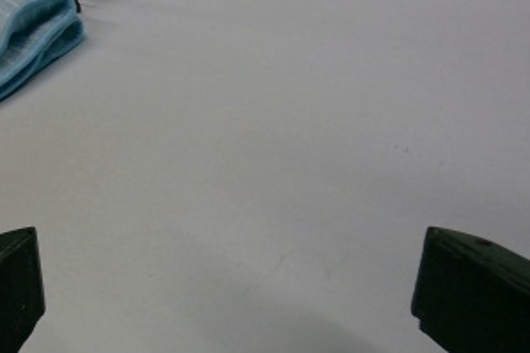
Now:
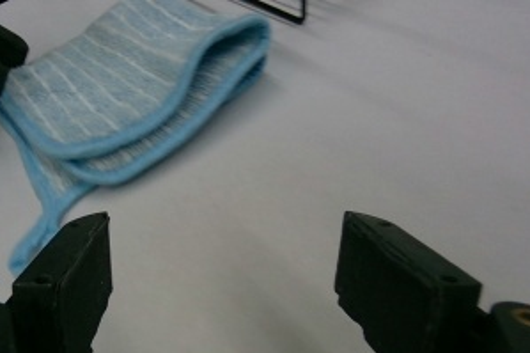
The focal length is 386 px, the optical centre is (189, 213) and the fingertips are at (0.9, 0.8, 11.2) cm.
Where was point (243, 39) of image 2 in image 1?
[58, 11]
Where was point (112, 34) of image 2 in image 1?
out of view
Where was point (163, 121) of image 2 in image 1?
out of view
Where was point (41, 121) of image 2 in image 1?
out of view
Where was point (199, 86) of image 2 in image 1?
[21, 43]
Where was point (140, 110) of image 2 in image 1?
out of view
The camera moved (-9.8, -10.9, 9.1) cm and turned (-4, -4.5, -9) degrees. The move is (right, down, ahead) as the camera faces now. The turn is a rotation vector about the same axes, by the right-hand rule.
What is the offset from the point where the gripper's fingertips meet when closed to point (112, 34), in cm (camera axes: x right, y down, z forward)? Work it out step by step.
In image 1: out of view, so can't triangulate
Estimated depth ≈ 28.5 cm
Right of the camera = (x − centre x) × depth ÷ focal length = (112 − 189) × 28.5 ÷ 386 = -5.7 cm
Down from the camera = (y − centre y) × depth ÷ focal length = (34 − 213) × 28.5 ÷ 386 = -13.2 cm
Offset = (right, down, depth) − fingertips = (-5.7, -13.2, 28.5) − (0.9, 0.8, 11.2) = (-6.6, -14.0, 17.3) cm
Between the fingers? no
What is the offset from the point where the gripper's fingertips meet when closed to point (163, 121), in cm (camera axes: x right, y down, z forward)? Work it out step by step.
In image 1: out of view, so can't triangulate
Estimated depth ≈ 21.4 cm
Right of the camera = (x − centre x) × depth ÷ focal length = (163 − 189) × 21.4 ÷ 386 = -1.4 cm
Down from the camera = (y − centre y) × depth ÷ focal length = (121 − 213) × 21.4 ÷ 386 = -5.1 cm
Offset = (right, down, depth) − fingertips = (-1.4, -5.1, 21.4) − (0.9, 0.8, 11.2) = (-2.3, -5.9, 10.2) cm
Between the fingers? no
